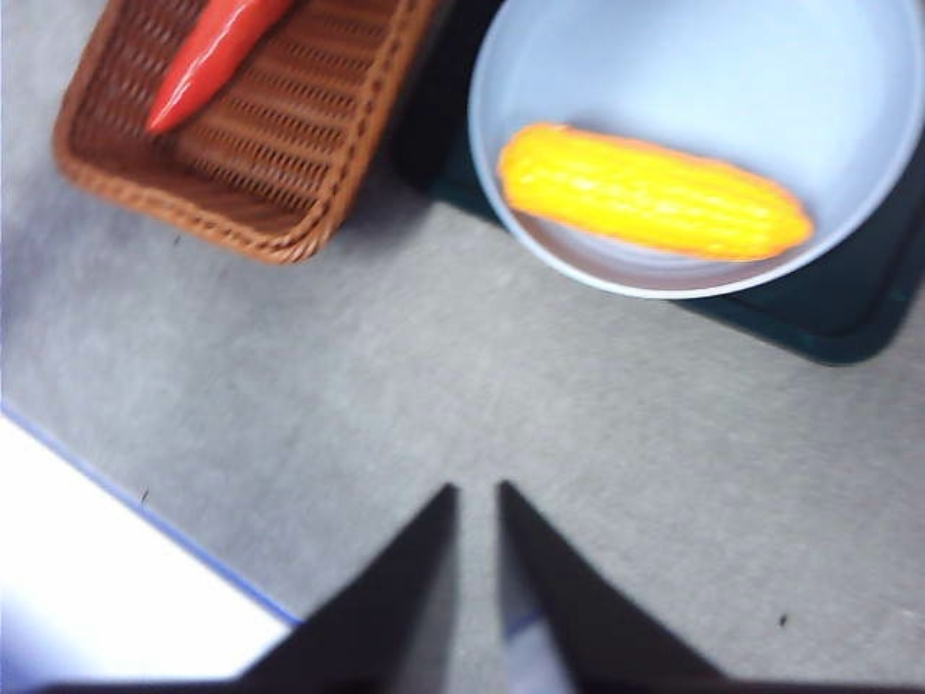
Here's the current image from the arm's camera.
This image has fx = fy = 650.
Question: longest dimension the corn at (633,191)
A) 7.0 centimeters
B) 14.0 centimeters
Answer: B)

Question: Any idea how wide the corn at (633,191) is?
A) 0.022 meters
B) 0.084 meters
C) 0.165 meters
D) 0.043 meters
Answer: D)

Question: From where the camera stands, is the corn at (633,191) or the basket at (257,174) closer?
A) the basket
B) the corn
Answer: B)

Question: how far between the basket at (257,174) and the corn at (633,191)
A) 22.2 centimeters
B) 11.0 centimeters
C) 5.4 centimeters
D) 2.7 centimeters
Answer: A)

